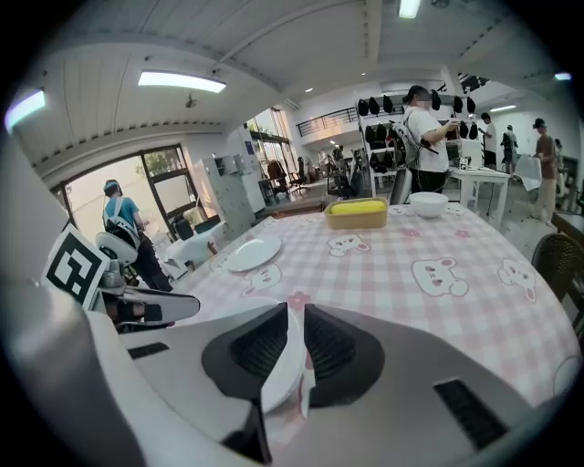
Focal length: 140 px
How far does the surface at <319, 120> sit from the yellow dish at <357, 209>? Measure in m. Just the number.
6.75
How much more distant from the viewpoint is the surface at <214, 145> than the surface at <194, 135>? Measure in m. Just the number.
0.49
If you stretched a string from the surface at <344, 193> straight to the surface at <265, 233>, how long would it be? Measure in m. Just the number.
2.29
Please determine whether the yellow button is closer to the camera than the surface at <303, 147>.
Not in the image.
